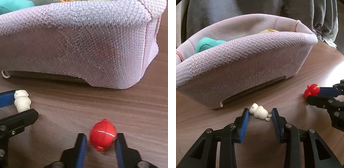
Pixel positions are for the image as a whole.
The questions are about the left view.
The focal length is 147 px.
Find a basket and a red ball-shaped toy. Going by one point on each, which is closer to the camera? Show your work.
Basket: at (62, 38), depth ≈ 8.8 cm
Red ball-shaped toy: at (103, 135), depth ≈ 11.1 cm
Comparison: 8.8 < 11.1
Closer: basket
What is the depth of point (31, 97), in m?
0.167
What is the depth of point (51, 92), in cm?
16.6
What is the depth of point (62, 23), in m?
0.071
